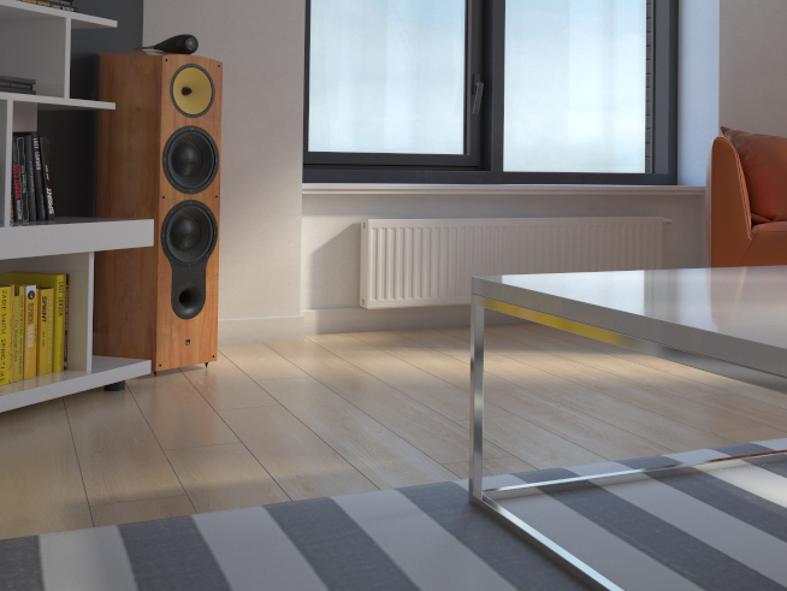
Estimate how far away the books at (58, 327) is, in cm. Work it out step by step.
Endpoints: (54, 273), (54, 371)
Real size: about 28.2 cm
Apparent size = 371 - 273 = 98 px
Focal length: about 1070 px
Distance from the camera = focal length * real size / apparent size = 1070 * 28.2 / 98 = 307.9 cm
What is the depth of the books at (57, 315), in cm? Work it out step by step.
Endpoints: (53, 273), (53, 371)
Real size: about 27.8 cm
Apparent size = 371 - 273 = 98 px
Distance from the camera = focal length * real size / apparent size = 1070 * 27.8 / 98 = 303.5 cm
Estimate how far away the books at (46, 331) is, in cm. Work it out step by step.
Endpoints: (45, 288), (45, 374)
Real size: about 24.1 cm
Apparent size = 374 - 288 = 86 px
Distance from the camera = focal length * real size / apparent size = 1070 * 24.1 / 86 = 299.8 cm
